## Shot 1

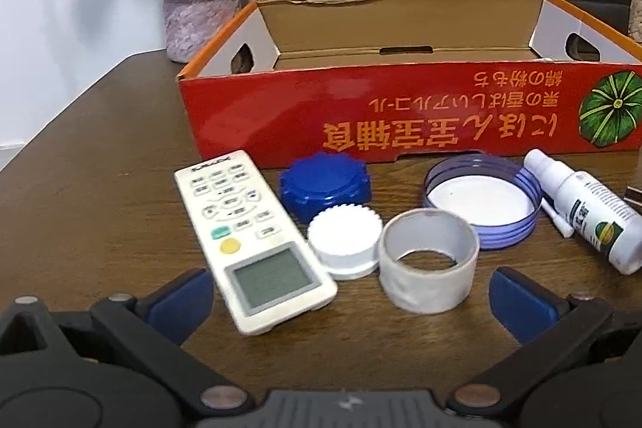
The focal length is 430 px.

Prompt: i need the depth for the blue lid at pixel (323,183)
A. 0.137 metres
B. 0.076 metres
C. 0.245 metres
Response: C. 0.245 metres

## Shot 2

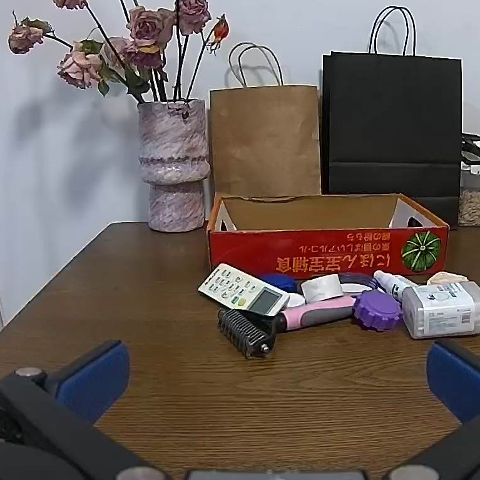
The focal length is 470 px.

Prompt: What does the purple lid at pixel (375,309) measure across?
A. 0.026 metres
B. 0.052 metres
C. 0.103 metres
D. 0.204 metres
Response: B. 0.052 metres

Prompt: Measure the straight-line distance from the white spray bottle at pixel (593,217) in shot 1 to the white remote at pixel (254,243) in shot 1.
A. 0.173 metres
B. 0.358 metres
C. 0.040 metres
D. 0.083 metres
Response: A. 0.173 metres

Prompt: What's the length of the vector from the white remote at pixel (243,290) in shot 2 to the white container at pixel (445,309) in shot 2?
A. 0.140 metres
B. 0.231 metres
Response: B. 0.231 metres

